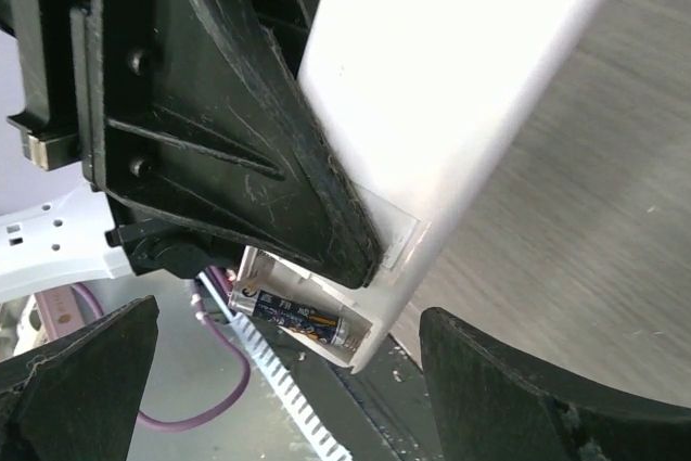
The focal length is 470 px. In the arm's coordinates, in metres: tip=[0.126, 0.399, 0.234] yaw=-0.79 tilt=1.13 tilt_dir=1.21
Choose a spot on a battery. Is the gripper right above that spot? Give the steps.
Battery: at (297, 317)
Where the gripper would land: (508, 308)
Offset right in the image ~ -0.004 m
Offset up in the image ~ -0.001 m
Image right, in the arm's axes = (cos(yaw), sin(yaw)) = (cos(-0.79), sin(-0.79)) = (0.704, -0.710)
Image up, in the arm's axes = (-sin(yaw), cos(yaw)) = (0.710, 0.704)
Move = offset right * image right + offset up * image up = -0.004 * (0.704, -0.710) + (-0.001) * (0.710, 0.704) = (-0.004, 0.002) m
New position = tip + move = (0.126, 0.399) + (-0.004, 0.002) = (0.122, 0.401) m
Distance to move = sqrt((-0.004)**2 + 0.002**2) = 0.004 m
Lined up (within 0.02 m)? 0.004 < 0.02, so yes
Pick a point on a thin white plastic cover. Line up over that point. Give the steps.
Thin white plastic cover: at (425, 73)
Where the gripper would land: (508, 308)
Offset right in the image ~ 0.058 m (measured in the arm's xy plane; from this camera angle, the point appears left of the landing spot)
Offset up in the image ~ 0.054 m
Image right, in the arm's axes = (cos(yaw), sin(yaw)) = (cos(-0.79), sin(-0.79)) = (0.704, -0.710)
Image up, in the arm's axes = (-sin(yaw), cos(yaw)) = (0.710, 0.704)
Move = offset right * image right + offset up * image up = 0.058 * (0.704, -0.710) + 0.054 * (0.710, 0.704) = (0.079, -0.003) m
New position = tip + move = (0.126, 0.399) + (0.079, -0.003) = (0.205, 0.396) m
Distance to move = sqrt(0.079**2 + (-0.003)**2) = 0.079 m
Already lined up (within 0.02 m)? 0.079 >= 0.02, so no
